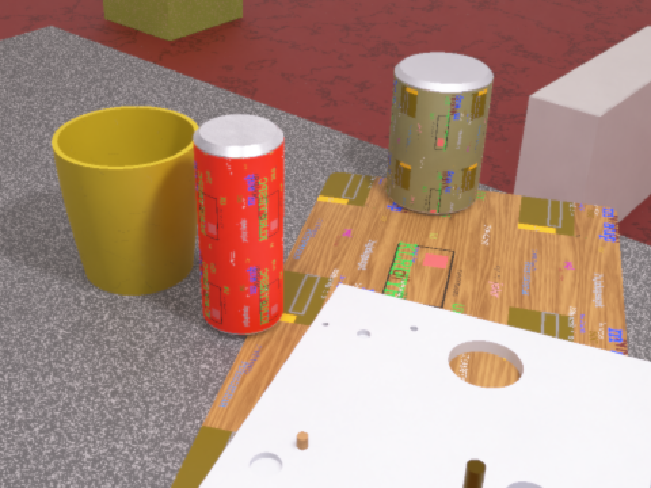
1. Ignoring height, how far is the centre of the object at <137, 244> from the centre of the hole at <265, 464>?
22.4 centimeters
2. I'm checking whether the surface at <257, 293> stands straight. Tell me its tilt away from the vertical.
0°
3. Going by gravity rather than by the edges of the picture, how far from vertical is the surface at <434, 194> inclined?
0°
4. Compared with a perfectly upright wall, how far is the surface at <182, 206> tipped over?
5°
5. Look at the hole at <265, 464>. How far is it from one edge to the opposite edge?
1.8 centimeters
